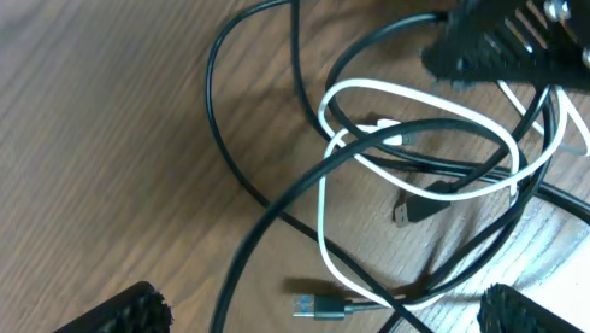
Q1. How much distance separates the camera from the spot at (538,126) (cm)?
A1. 22cm.

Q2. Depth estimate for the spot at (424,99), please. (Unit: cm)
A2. 23cm.

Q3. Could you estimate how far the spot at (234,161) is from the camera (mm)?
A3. 259mm.

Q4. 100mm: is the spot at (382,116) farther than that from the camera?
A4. Yes.

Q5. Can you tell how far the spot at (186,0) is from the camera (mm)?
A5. 274mm.

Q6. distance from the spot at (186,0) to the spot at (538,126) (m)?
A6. 0.24m.

